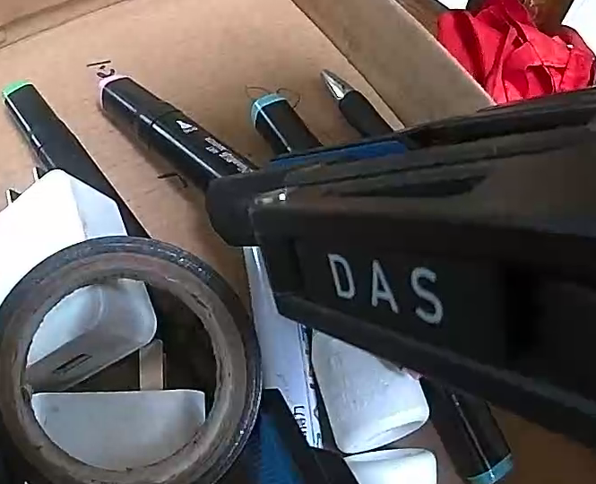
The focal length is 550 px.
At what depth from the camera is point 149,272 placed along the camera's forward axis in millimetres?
115

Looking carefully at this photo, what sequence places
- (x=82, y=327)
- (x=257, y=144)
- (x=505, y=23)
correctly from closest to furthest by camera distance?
(x=82, y=327) → (x=257, y=144) → (x=505, y=23)

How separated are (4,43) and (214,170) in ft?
0.417

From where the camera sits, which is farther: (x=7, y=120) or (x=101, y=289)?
(x=7, y=120)

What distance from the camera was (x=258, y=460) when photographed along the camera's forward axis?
109 mm

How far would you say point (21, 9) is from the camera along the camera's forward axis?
0.199m

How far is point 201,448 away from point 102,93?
142 mm

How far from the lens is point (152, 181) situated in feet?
0.606

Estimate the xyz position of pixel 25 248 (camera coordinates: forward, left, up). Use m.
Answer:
(0.134, 0.072, -0.002)

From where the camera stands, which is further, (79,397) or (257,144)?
(257,144)

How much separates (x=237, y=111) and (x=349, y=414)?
0.120 metres

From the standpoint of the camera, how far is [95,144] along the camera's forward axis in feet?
0.619

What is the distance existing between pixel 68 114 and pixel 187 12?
2.99 inches

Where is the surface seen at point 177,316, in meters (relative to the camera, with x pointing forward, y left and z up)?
(0.148, 0.033, -0.021)

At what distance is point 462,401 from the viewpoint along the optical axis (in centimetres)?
15.2

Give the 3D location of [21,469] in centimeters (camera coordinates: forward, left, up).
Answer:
(9.2, 5.2, -4.5)

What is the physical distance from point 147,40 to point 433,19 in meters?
0.591

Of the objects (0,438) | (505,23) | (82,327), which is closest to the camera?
(0,438)

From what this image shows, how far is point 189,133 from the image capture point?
0.575 feet

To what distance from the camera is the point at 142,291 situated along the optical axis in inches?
5.38

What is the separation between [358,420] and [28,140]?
0.472 ft

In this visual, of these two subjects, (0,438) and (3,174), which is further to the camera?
(3,174)
